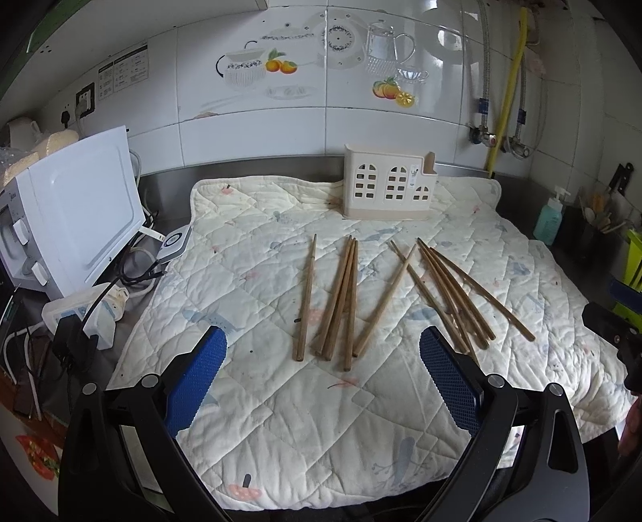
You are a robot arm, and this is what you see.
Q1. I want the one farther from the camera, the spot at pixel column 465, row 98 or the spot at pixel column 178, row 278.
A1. The spot at pixel column 465, row 98.

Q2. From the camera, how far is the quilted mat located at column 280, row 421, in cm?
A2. 17.8 cm.

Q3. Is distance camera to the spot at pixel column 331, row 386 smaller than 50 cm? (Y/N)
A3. Y.

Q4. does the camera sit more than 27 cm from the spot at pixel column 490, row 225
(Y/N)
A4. Y.

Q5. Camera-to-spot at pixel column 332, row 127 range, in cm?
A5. 47.6 cm.

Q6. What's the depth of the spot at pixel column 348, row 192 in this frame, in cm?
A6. 46.9 cm.

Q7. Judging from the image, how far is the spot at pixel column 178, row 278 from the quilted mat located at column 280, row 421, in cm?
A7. 26.2 cm.

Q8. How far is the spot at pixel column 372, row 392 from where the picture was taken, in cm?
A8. 20.3 cm.

